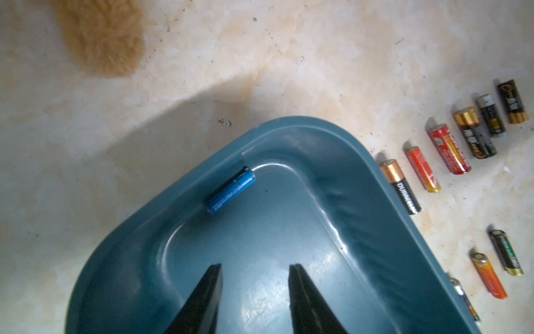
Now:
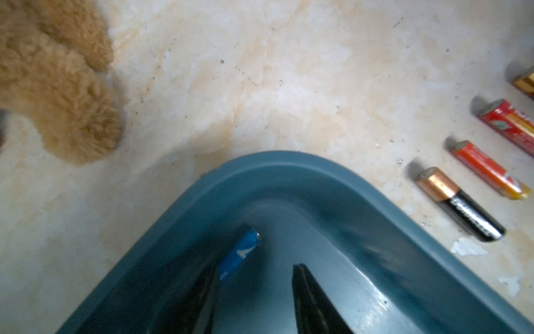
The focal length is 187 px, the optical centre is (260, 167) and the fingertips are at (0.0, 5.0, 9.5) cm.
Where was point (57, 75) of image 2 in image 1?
out of view
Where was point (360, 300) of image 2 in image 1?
[326, 244]
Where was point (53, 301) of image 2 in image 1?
[53, 203]
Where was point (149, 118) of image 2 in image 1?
[175, 51]
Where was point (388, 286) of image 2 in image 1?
[347, 238]
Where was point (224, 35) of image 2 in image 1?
out of view
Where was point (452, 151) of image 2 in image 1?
[406, 152]
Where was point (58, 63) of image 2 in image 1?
out of view
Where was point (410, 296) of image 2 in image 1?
[361, 244]
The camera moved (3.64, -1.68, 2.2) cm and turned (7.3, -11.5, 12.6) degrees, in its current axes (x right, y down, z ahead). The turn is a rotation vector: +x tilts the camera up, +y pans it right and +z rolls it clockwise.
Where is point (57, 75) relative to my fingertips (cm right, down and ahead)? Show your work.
Match in image 1: out of view, so can't triangulate
Depth ≈ 11.4 cm
Right of the camera ≈ -12.4 cm
Down from the camera ≈ -5.3 cm
Offset = (right, down, depth) - fingertips = (-12.4, -5.3, 11.4) - (0.0, 5.0, 9.5) = (-12.4, -10.3, 1.9) cm
Would closing now pinch that exact spot? no
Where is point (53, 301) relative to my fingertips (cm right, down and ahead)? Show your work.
Match in image 1: (53, 203)
Lens distortion: small
Corrected for the turn = (53, 203) rotated by (-7.3, 11.5, -12.6) degrees = (128, 256)
Disparity in x = 128 - 53 = 75 px
Pixels from centre = 128 - 260 = -132 px
Depth = (focal length × move right - pixels from centre × move ahead) / disparity = (187 × 3.64 - (-132) × 2.2) / 75 = (680.68 - (-290.4)) / 75 = 971.08 / 75 = 12.9 cm
Right of the camera ≈ -14.4 cm
Down from the camera ≈ 8.7 cm
Offset = (right, down, depth) - fingertips = (-14.4, 8.7, 12.9) - (0.0, 5.0, 9.5) = (-14.4, 3.7, 3.4) cm
Would closing now pinch that exact spot? no
